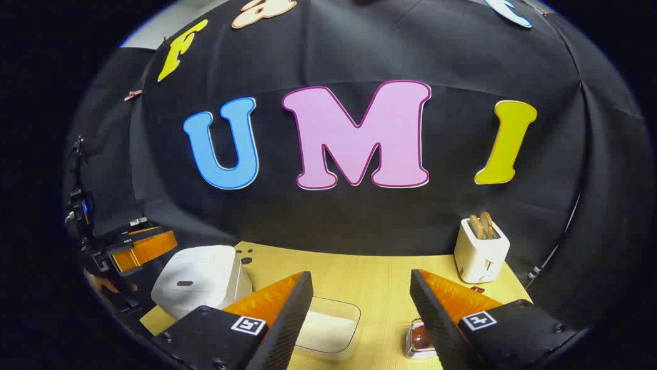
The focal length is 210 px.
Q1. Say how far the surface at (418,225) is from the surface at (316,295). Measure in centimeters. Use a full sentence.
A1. Between the surface at (418,225) and the surface at (316,295), the distance is 32.0 cm.

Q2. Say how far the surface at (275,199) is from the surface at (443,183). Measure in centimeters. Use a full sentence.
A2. Between the surface at (275,199) and the surface at (443,183), the distance is 43.0 cm.

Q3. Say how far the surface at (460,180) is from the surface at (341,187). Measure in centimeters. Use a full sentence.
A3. Between the surface at (460,180) and the surface at (341,187), the distance is 29.3 cm.

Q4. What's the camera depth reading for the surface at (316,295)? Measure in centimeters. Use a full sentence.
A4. Relative to the camera, the surface at (316,295) sits at a depth of 36.7 cm.

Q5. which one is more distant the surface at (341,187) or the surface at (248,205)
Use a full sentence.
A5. Of the pair the surface at (341,187) and the surface at (248,205), the one farther out is the surface at (248,205).

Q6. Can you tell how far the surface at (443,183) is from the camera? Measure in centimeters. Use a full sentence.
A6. The distance from the camera to the surface at (443,183) is 41.6 cm.

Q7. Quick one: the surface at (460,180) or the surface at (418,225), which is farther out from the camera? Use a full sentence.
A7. Between the surface at (418,225) and the surface at (460,180), the one lying at greater depth is the surface at (418,225).

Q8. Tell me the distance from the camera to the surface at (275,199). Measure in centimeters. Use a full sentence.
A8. Seen from the camera, the surface at (275,199) lies at a depth of 52.6 cm.

